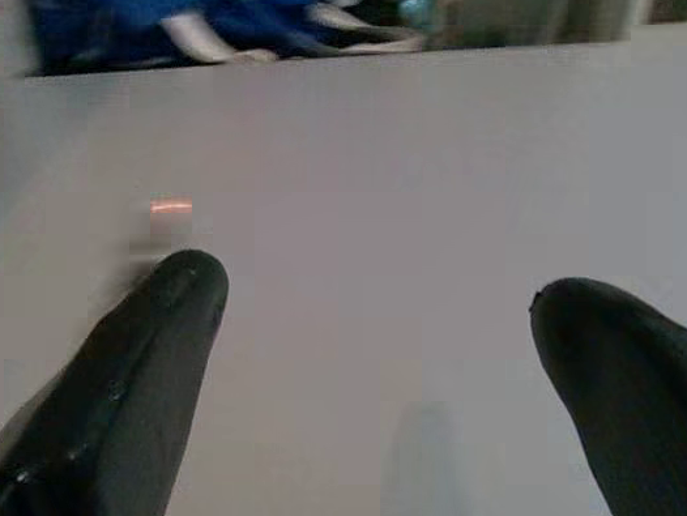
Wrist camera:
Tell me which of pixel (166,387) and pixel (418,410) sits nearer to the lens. pixel (166,387)
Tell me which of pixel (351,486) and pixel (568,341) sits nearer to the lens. pixel (568,341)
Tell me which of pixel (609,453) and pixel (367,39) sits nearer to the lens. pixel (609,453)
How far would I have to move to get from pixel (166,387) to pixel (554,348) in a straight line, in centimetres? 7 cm
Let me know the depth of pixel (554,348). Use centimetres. 10 cm
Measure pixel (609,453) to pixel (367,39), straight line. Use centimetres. 89 cm
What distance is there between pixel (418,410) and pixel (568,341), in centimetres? 11 cm
